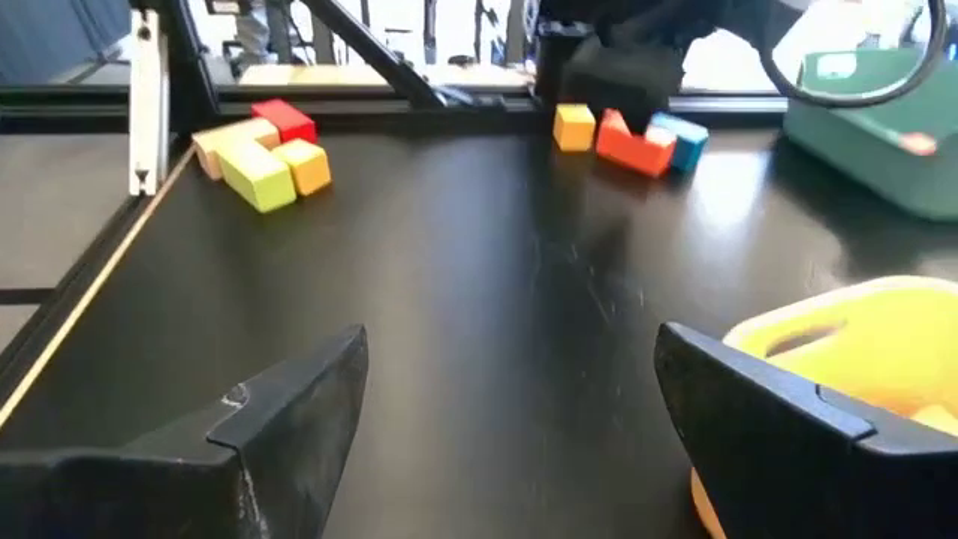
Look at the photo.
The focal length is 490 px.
Say whether the orange block at 639,151 is less than 70 cm from the pincer tips.
a: No b: Yes
b
tool tip to the orange-yellow block at 297,151, in tool frame
a: 15.3 cm to the right; 0.7 cm up; 29.9 cm forward b: 15.3 cm to the left; 0.7 cm up; 29.9 cm forward
b
Report fingertip-to-yellow bin at 865,337 range.
a: 50.4 cm b: 19.7 cm c: 80.5 cm d: 31.5 cm
b
